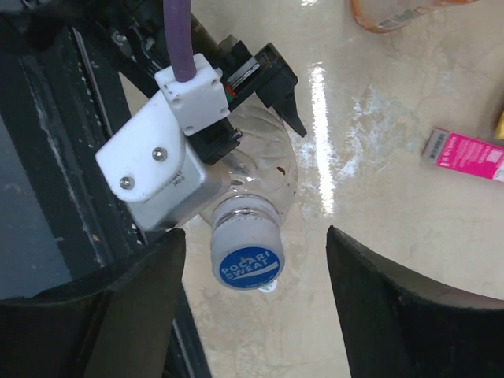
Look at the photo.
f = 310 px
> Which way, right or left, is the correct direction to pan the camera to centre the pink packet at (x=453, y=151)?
right
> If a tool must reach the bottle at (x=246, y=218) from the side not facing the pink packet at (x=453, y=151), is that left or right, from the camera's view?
left
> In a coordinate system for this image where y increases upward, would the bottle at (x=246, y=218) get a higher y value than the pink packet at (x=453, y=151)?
no
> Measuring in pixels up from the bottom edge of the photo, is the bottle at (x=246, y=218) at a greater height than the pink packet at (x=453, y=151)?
no
